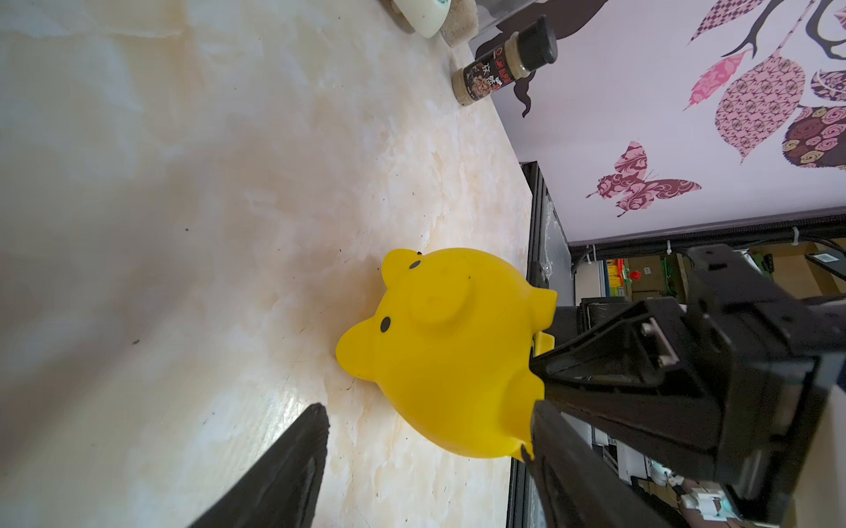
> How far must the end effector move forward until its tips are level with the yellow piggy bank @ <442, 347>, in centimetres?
That'd be 4.4 centimetres.
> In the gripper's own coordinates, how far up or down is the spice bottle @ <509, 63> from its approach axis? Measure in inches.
It's 4.5 inches up.
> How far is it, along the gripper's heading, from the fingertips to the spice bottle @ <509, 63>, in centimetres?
The spice bottle @ <509, 63>: 29.3 centimetres.
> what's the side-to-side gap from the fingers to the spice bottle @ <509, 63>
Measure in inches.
Best guess: 3.4 inches right.
